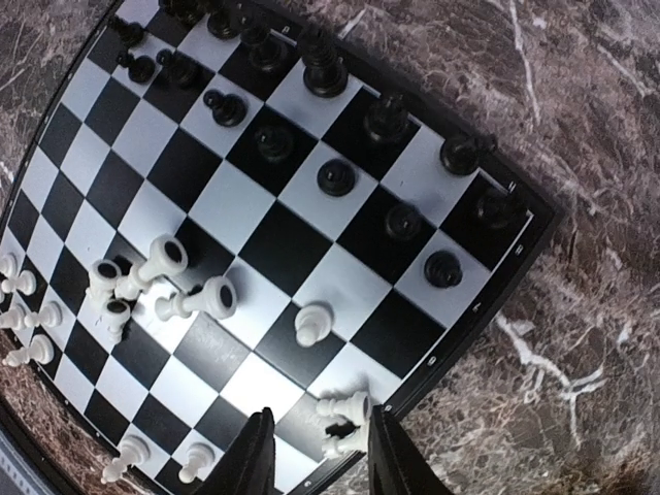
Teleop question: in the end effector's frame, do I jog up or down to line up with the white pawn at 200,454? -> It's down in the gripper's frame.
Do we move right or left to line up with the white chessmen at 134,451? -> It's left for the white chessmen at 134,451.
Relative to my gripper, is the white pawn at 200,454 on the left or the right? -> I'd say left.
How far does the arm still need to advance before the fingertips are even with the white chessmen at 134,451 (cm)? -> 3.6 centimetres more.
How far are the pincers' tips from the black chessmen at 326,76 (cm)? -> Around 12.7 centimetres, I'd say.
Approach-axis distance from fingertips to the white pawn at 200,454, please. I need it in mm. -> About 38 millimetres along the axis.
